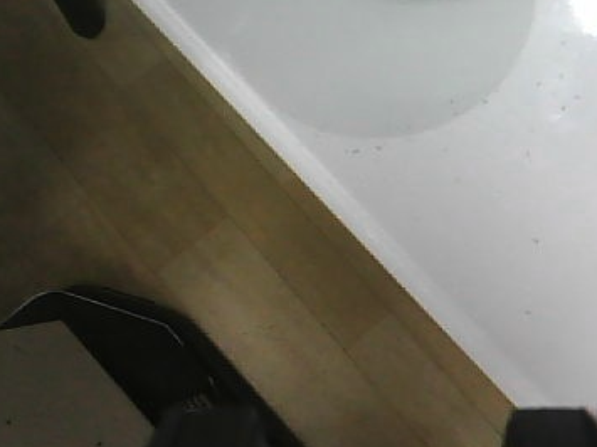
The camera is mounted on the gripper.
nearer to lens (the surface at (47, 306) / the surface at (535, 61))	The surface at (535, 61)
nearer to lens (the surface at (200, 372) / the surface at (209, 44))	The surface at (209, 44)
camera range to the surface at (187, 259)	115cm
the surface at (5, 293) depth estimate	116cm
the surface at (535, 61) → the surface at (187, 259) length	85cm
camera-to-surface at (311, 293) distance	112cm
3D distance between the surface at (5, 293) and the surface at (200, 372)	32cm
